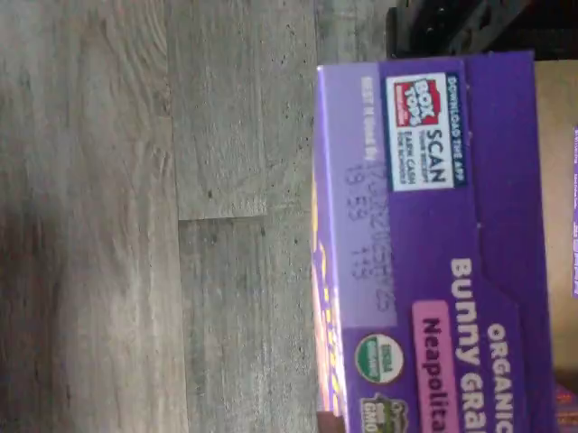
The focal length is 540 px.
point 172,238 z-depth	51.5 cm
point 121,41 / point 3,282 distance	25.3 cm
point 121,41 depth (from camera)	51.9 cm
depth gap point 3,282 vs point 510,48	12.4 cm
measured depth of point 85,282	51.5 cm
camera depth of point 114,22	51.9 cm
